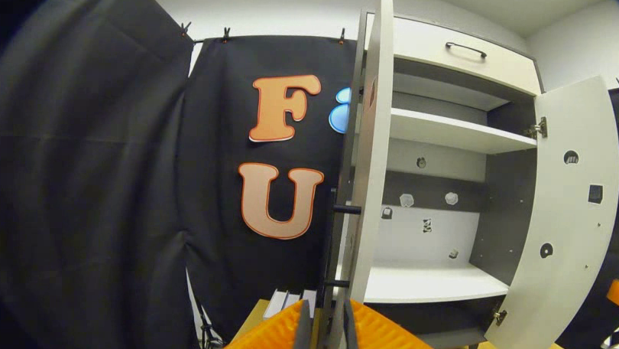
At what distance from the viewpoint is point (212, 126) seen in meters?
0.27

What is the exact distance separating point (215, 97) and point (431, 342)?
0.38 metres

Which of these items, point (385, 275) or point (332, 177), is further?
point (332, 177)

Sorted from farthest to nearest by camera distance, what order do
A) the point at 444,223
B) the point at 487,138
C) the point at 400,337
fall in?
the point at 444,223 > the point at 487,138 > the point at 400,337

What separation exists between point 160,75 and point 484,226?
0.43 m

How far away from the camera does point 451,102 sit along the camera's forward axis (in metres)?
0.22

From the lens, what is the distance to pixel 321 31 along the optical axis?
270mm

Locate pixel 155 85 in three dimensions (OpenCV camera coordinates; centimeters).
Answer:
(-19.1, -12.5, 23.9)

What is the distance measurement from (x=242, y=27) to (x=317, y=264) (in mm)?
372

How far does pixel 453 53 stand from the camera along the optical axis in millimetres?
138

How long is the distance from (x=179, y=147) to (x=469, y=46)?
0.32m

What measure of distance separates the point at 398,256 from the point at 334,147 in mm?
157

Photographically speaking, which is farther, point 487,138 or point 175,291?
point 175,291

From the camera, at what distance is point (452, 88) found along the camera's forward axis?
18.0 cm

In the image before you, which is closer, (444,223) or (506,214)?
(506,214)

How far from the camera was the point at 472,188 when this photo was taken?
0.23m

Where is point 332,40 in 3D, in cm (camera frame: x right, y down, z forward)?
(2.6, -19.8, 27.2)

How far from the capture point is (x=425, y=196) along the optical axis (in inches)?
9.39

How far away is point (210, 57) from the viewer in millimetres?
273

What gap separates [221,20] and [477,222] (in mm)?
460

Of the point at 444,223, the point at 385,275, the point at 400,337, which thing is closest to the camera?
the point at 400,337

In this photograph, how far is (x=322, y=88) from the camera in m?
0.28

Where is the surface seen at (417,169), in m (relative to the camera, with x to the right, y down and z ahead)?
(0.113, -0.007, 0.237)
